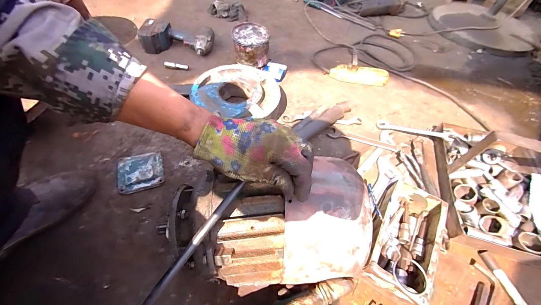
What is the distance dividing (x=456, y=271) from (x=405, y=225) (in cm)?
12.9

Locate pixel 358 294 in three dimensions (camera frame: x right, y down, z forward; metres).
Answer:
(0.164, 0.263, 0.443)

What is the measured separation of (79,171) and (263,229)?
1.520 ft

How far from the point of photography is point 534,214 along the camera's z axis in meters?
0.516

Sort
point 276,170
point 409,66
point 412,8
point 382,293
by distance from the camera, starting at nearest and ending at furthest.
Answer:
point 276,170, point 382,293, point 409,66, point 412,8

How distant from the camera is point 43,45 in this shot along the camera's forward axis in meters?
0.238

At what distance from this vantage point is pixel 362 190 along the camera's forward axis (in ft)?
1.112

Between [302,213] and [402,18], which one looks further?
[402,18]

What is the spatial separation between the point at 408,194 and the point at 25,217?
29.30 inches

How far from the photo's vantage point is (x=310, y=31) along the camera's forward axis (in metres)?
1.009

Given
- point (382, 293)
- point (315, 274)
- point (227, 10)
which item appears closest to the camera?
point (315, 274)

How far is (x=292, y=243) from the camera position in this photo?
0.311m

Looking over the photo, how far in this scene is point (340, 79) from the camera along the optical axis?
801 millimetres

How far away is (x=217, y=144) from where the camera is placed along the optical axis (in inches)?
10.60

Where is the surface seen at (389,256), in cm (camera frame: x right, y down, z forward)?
(22.8, 19.9, 45.7)

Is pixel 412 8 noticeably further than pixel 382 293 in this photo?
Yes

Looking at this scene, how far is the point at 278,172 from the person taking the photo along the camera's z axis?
0.293 meters

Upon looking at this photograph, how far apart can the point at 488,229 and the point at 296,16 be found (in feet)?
3.422

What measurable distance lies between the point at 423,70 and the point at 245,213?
85.6 centimetres

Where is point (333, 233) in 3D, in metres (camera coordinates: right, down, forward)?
(0.082, 0.106, 0.313)

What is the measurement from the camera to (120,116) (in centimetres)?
29.1

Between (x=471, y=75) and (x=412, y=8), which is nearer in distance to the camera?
(x=471, y=75)

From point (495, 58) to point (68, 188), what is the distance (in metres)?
1.425
